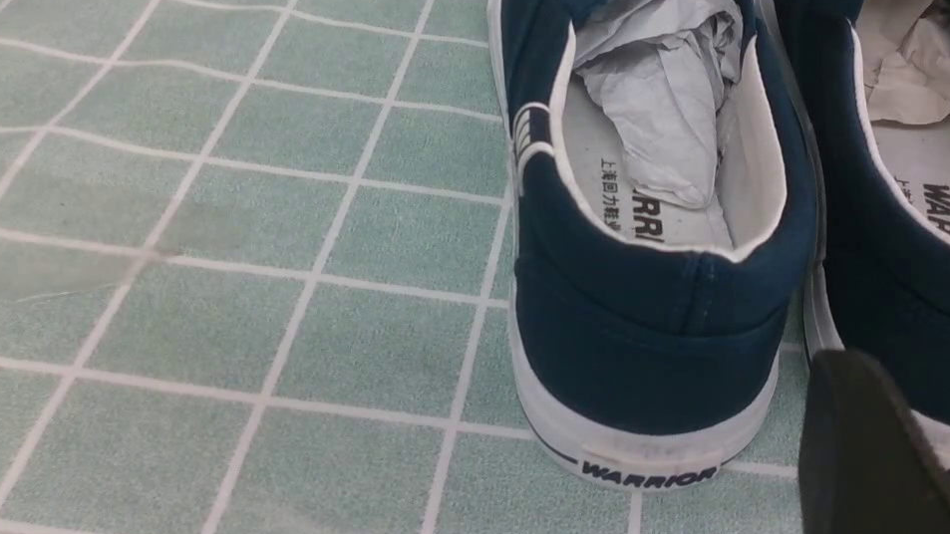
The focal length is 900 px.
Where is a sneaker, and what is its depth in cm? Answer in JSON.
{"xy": [656, 279], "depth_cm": 18.3}
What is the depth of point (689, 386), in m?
0.20
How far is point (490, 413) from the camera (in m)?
0.24
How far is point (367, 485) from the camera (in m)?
0.23
